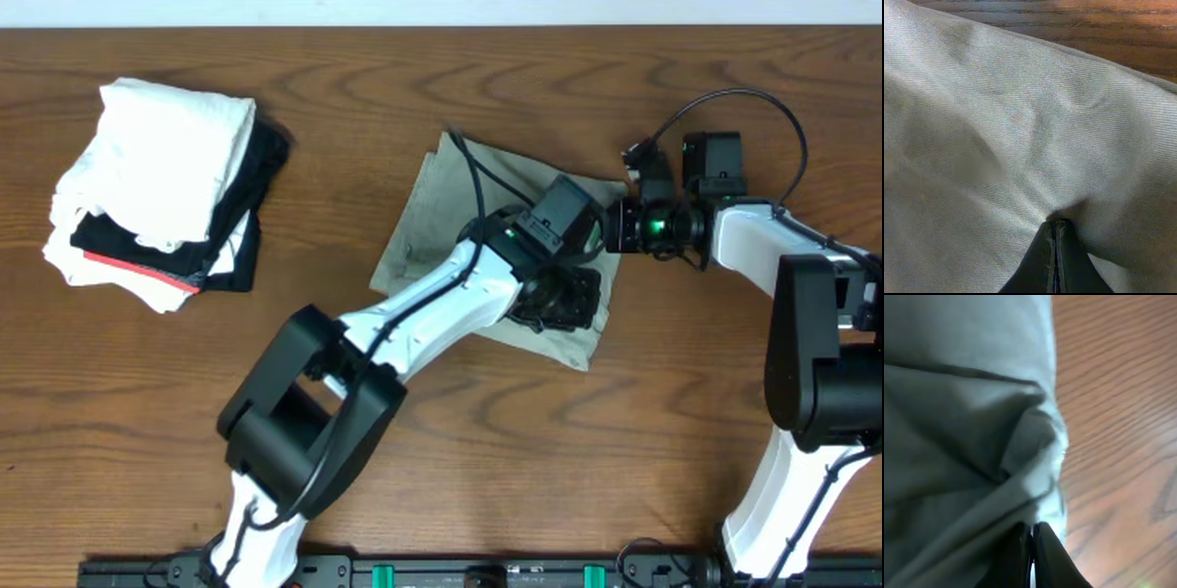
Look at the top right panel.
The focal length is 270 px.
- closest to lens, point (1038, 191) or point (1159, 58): Point (1159, 58)
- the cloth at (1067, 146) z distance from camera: 10 centimeters
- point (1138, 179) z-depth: 8 centimeters
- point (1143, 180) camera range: 8 centimeters
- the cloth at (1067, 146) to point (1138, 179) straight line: 3 centimeters
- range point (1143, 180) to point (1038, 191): 4 centimeters
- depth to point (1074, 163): 10 centimeters
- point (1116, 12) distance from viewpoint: 9 centimeters
